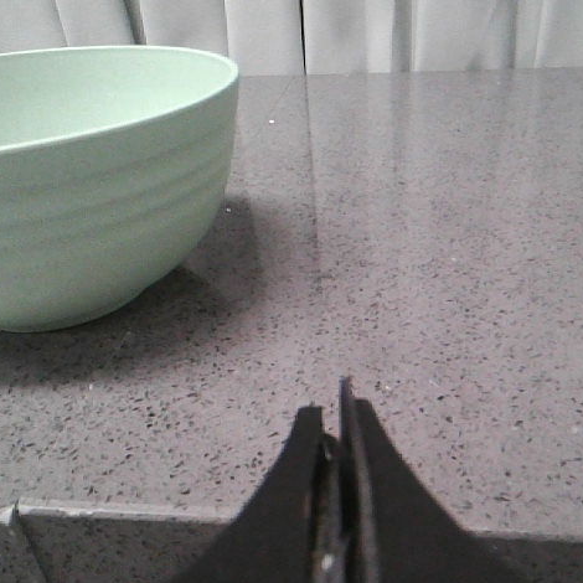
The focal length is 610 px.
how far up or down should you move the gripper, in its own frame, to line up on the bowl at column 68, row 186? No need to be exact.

Up by 3cm.

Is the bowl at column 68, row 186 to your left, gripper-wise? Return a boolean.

True

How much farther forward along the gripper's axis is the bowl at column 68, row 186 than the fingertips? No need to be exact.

10cm.

